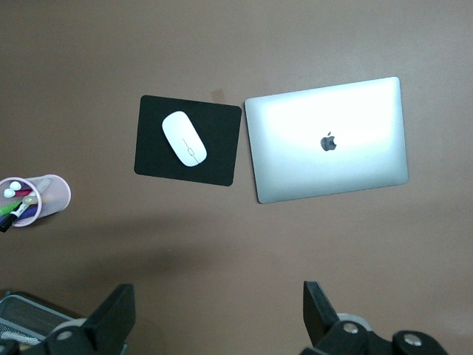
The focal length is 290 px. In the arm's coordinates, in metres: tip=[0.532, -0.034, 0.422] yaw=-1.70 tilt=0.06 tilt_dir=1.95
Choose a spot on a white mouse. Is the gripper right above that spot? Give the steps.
White mouse: pixel (181, 134)
Where the gripper would land: (244, 187)
Gap right in the picture: about -0.119 m
Gap up in the picture: about 0.108 m
Picture right, in the arm's axes = (cos(yaw), sin(yaw)) = (cos(-1.70), sin(-1.70)) = (-0.129, -0.992)
Picture up, in the arm's axes = (-sin(yaw), cos(yaw)) = (0.992, -0.129)
Move = gap right * picture right + gap up * picture up = -0.119 * (-0.129, -0.992) + 0.108 * (0.992, -0.129) = (0.122, 0.104) m
Target = tip + move = (0.532, -0.034) + (0.122, 0.104) = (0.654, 0.070) m
Distance to move = sqrt(0.122^2 + 0.104^2) = 0.160 m
Lined up (within 0.02 m)? 0.160 >= 0.02, so no
